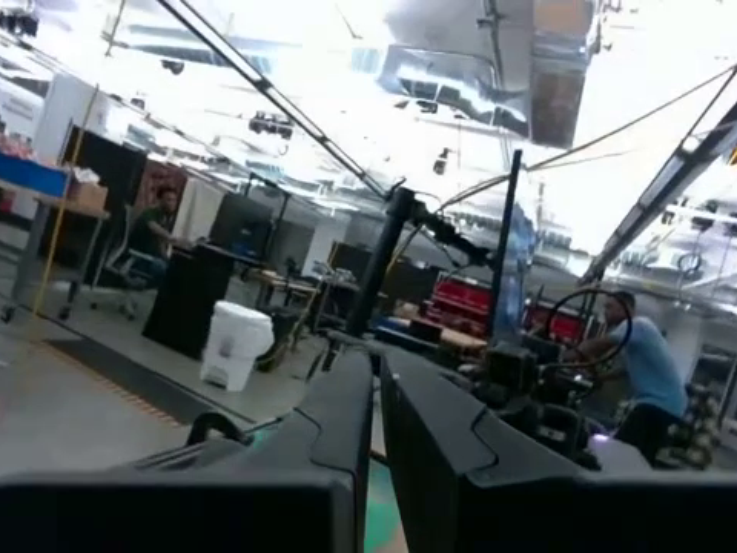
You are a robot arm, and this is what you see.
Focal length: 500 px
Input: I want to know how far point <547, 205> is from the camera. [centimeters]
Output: 474.6 centimeters
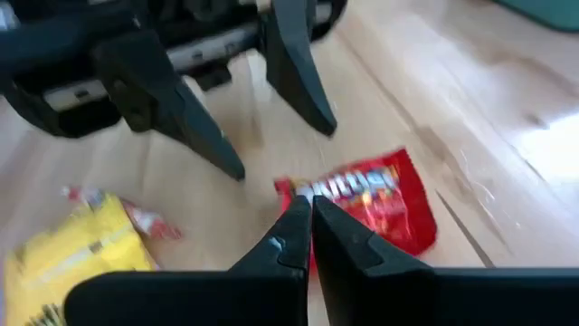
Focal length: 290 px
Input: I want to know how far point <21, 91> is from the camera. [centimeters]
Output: 11.7 centimeters
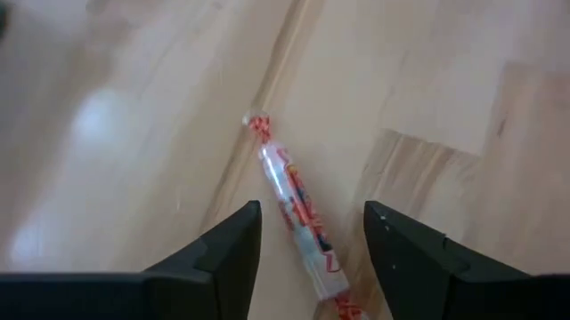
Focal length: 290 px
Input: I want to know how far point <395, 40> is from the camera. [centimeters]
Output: 13.5 centimeters
